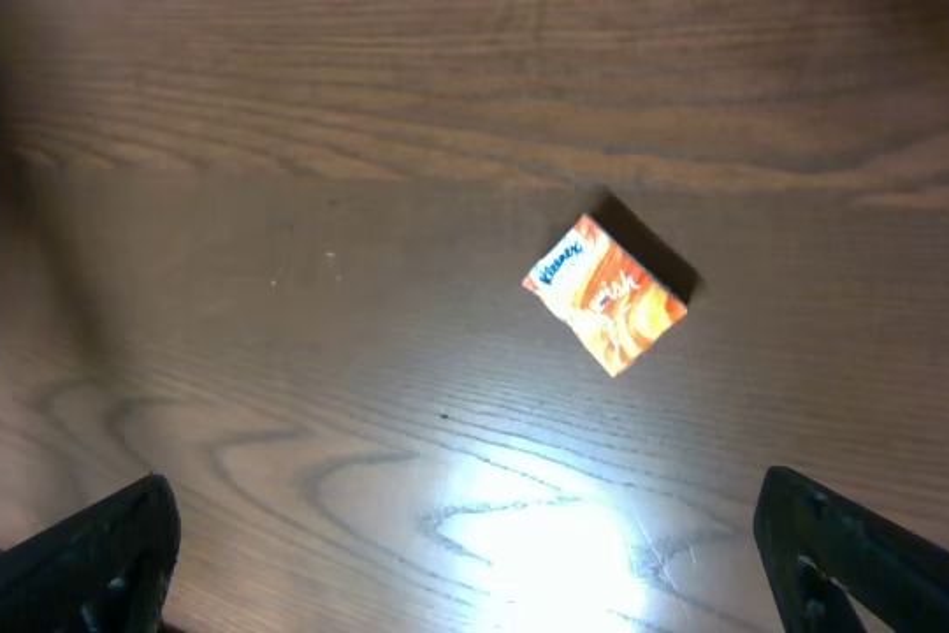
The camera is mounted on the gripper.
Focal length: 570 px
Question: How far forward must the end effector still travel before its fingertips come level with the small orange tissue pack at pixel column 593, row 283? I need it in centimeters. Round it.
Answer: 20

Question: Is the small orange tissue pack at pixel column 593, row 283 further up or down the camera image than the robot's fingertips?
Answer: up

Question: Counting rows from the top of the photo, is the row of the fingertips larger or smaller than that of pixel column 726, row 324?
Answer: larger

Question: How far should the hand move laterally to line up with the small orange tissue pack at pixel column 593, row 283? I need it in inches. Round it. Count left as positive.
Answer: -3

